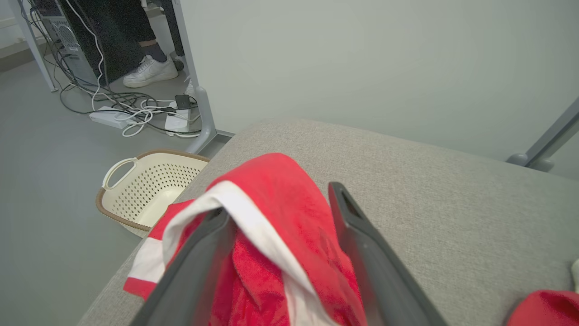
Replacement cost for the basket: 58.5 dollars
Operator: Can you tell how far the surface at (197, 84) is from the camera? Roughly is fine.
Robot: around 74 cm
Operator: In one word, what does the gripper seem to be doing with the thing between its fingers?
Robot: Grasping
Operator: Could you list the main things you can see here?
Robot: Red and white fabric, laundry-style basket, cables, computer tower, shoe, gripper fingers
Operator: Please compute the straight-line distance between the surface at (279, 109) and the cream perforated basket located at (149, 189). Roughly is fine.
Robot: around 45 cm
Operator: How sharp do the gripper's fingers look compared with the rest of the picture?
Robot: Blurry, out of focus
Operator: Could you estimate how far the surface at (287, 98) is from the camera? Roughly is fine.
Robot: around 66 cm
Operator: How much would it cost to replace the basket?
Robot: 58.5 dollars
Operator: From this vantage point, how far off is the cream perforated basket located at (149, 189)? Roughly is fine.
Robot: around 64 cm
